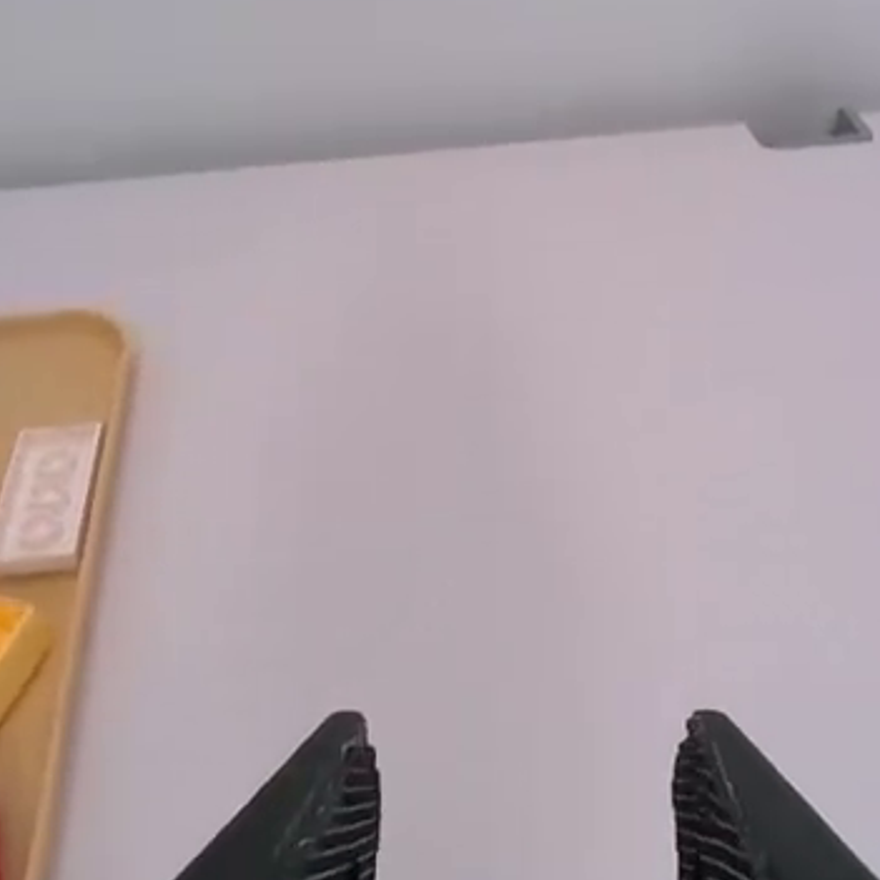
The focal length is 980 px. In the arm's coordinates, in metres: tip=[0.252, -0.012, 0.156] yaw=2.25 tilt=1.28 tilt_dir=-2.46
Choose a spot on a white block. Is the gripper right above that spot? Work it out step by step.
White block: pixel (41, 500)
Going straight down, the gripper lands: below the picture
Error right in the picture: about -0.182 m
Error up in the picture: about 0.197 m
Picture right, in the arm's axes = (cos(yaw), sin(yaw)) = (cos(2.25), sin(2.25)) = (-0.628, 0.778)
Picture up, in the arm's axes = (-sin(yaw), cos(yaw)) = (-0.778, -0.628)
Move = error right * picture right + error up * picture up = -0.182 * (-0.628, 0.778) + 0.197 * (-0.778, -0.628) = (-0.039, -0.265) m
Goal = tip + move = (0.252, -0.012) + (-0.039, -0.265) = (0.213, -0.277) m
Distance to move = sqrt((-0.039)^2 + (-0.265)^2) = 0.268 m
Lined up (within 0.02 m)? 0.268 >= 0.02, so no
